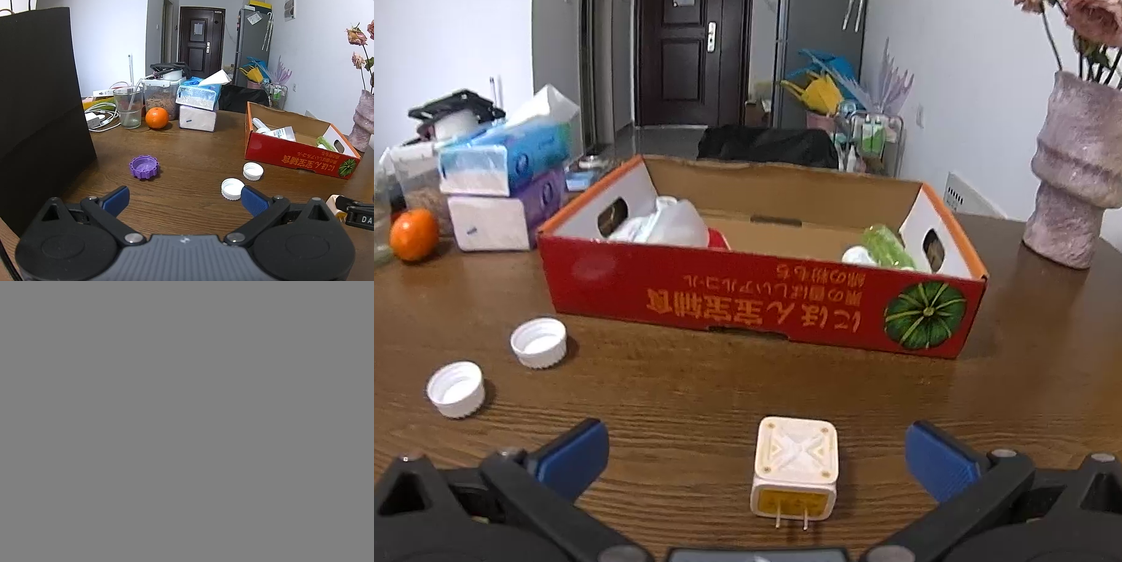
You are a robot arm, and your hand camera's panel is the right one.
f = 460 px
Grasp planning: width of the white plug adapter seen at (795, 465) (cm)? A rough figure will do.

Best guess: 4 centimetres.

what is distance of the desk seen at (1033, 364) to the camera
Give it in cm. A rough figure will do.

33 centimetres.

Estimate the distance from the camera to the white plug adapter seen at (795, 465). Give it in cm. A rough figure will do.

I'd estimate 21 centimetres.

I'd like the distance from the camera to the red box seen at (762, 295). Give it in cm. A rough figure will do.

The red box seen at (762, 295) sits about 32 centimetres away.

